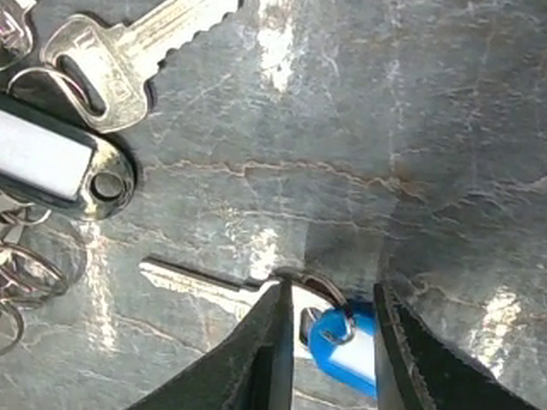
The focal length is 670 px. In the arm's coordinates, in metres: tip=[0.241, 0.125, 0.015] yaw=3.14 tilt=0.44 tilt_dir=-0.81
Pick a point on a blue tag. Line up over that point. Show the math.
Blue tag: pixel (342, 357)
Spot straight below the gripper: (341, 285)
Error right in the image ≈ 0.002 m
Error up in the image ≈ -0.018 m
Image right, in the arm's axes = (cos(yaw), sin(yaw)) = (cos(3.14), sin(3.14)) = (-1.000, 0.002)
Image up, in the arm's axes = (-sin(yaw), cos(yaw)) = (-0.002, -1.000)
Move = error right × image right + error up × image up = 0.002 × (-1.000, 0.002) + (-0.018) × (-0.002, -1.000) = (-0.002, 0.018) m
New position = tip + move = (0.241, 0.125) + (-0.002, 0.018) = (0.239, 0.143) m
Distance to move = √((-0.002)² + 0.018²) = 0.018 m
Lined up already (within 0.02 m)? 0.018 < 0.02, so yes
